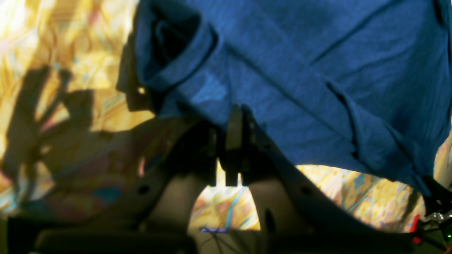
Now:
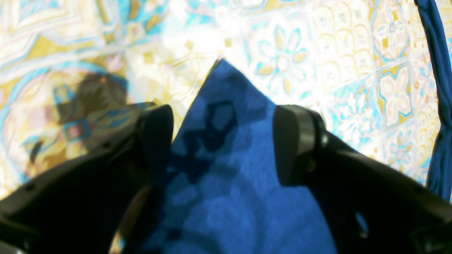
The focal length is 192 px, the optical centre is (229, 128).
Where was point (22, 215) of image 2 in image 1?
on the gripper
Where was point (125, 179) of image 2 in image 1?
on the gripper
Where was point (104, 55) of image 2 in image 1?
out of view
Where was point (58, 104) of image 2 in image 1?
out of view
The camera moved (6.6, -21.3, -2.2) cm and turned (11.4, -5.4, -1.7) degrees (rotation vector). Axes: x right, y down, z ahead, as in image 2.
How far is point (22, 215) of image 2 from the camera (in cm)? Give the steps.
In image 1: it moves with the camera, so can't triangulate
Estimated depth ~ 4.3 cm
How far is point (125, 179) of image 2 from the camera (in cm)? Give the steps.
In image 1: it moves with the camera, so can't triangulate
Estimated depth ~ 7.4 cm
